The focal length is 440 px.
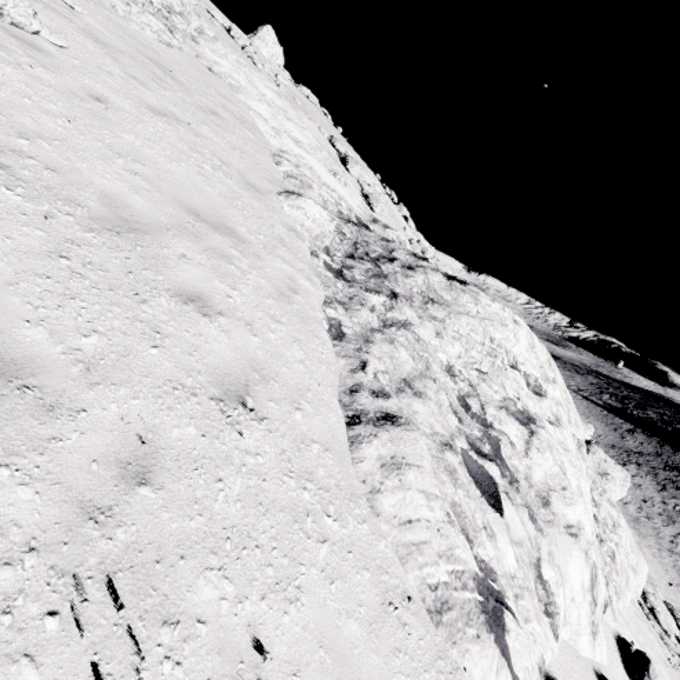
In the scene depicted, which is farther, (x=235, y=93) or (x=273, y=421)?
(x=235, y=93)

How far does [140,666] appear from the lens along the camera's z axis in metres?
2.52

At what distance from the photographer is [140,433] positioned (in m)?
3.30

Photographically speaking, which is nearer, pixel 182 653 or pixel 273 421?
pixel 182 653

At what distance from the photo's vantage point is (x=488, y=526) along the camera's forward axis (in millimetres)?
6084

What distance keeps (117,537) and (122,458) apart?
0.52 meters

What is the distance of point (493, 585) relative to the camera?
5.52m

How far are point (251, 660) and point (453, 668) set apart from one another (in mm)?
2405

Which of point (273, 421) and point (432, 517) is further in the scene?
point (432, 517)

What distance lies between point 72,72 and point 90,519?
701 centimetres

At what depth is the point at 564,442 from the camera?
9.40 meters

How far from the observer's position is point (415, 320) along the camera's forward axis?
8362 millimetres

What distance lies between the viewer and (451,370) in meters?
8.35

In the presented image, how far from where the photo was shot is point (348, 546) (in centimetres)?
437

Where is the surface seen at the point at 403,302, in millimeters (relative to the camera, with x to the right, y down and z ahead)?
(1205, -760, 8644)

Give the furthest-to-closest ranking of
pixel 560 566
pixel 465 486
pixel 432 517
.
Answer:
pixel 560 566
pixel 465 486
pixel 432 517

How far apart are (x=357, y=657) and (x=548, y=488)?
18.3 ft

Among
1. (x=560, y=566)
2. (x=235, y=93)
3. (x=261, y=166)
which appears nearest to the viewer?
(x=560, y=566)

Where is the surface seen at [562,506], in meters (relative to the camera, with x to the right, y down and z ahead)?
(3.69, 2.75, 8.05)

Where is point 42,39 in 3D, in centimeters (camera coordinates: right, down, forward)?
(-480, -485, 634)

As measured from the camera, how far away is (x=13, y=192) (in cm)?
385

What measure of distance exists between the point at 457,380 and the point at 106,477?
6.52 meters

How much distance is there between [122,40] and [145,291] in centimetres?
824
